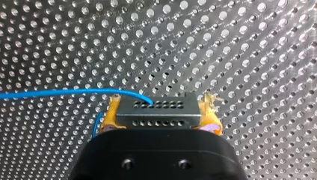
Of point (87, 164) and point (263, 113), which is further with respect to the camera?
point (263, 113)

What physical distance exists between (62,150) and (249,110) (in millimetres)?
337

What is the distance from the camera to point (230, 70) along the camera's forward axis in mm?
279

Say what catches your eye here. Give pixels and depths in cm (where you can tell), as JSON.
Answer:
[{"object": "grey connector", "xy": [157, 116], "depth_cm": 11.4}, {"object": "blue cable", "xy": [56, 92]}]

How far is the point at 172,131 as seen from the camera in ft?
0.275

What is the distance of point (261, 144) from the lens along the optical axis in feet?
1.064

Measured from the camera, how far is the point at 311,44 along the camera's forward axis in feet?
0.810

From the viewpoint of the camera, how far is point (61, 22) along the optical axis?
29.5 centimetres

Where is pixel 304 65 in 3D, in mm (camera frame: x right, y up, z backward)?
(169, 32, -259)

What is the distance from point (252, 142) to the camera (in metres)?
0.327

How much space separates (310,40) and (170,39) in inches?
6.07

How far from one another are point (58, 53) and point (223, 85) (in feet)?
0.762

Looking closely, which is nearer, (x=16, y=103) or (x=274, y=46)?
(x=274, y=46)

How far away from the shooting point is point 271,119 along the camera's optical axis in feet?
0.988

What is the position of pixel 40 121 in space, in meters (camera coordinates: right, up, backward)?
(-0.206, -0.050, -0.396)

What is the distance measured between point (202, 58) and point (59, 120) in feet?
0.866

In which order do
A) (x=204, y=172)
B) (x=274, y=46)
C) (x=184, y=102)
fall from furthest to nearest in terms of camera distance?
(x=274, y=46) > (x=184, y=102) > (x=204, y=172)

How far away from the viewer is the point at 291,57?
0.844 ft
